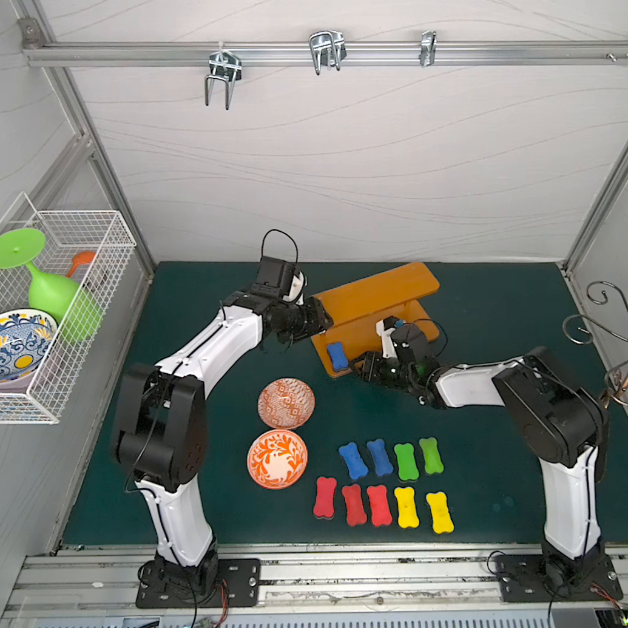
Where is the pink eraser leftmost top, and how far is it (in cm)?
(324, 506), 82.2 cm
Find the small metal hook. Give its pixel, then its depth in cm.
(426, 54), 79.2 cm
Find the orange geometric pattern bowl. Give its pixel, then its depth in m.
(284, 403), 0.959 m
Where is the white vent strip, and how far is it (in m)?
(494, 625), 0.720 m
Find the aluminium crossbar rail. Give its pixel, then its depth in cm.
(318, 51), 78.0 cm
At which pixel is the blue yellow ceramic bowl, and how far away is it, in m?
(8, 347), 0.639 m
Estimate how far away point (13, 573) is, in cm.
75.9
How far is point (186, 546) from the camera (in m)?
0.610
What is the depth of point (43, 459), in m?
0.834
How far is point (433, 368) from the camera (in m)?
0.829
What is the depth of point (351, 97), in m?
0.910
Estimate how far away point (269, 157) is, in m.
1.020
